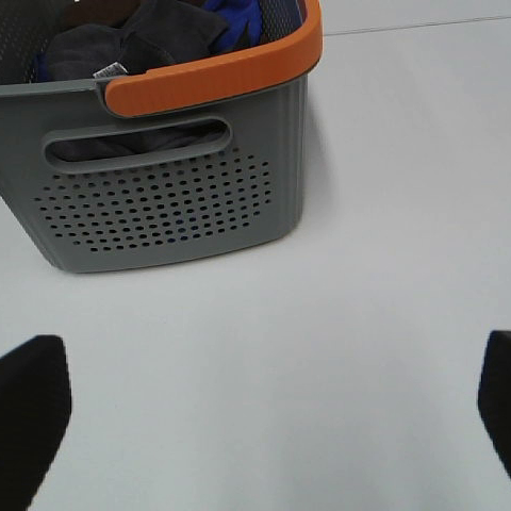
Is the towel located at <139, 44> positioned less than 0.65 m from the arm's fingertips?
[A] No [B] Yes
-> B
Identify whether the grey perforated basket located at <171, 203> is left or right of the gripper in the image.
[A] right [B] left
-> B
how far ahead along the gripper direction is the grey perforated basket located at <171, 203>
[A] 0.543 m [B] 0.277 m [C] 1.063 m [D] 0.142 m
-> B
